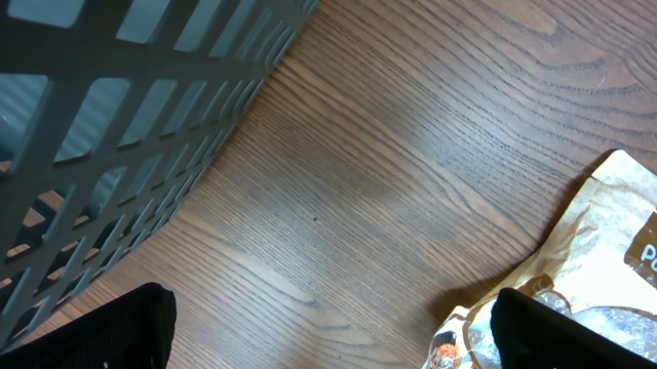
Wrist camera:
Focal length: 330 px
From the look of it, the beige snack bag near <587, 275> is nine inches from the camera.
The lateral offset of the beige snack bag near <587, 275> from the gripper fingertips is seven inches right.
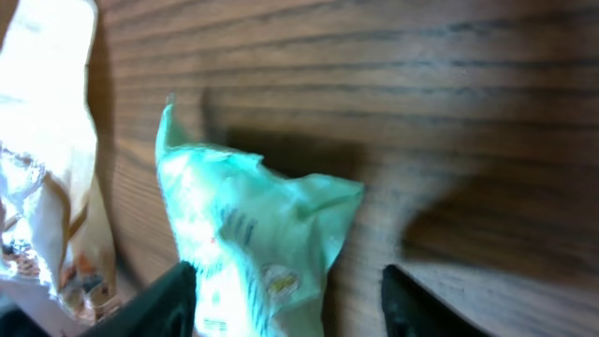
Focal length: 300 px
From the look of it, the snack bag near <54, 228> is seven inches from the camera.
The lateral offset of the snack bag near <54, 228> from the gripper fingertips is five inches left.
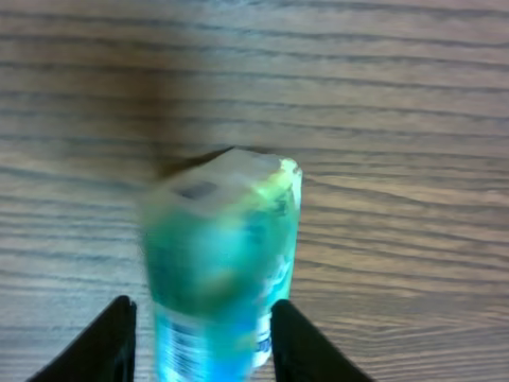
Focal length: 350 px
From the look of it, the small green translucent plastic packet near <220, 212> is four inches from the camera.
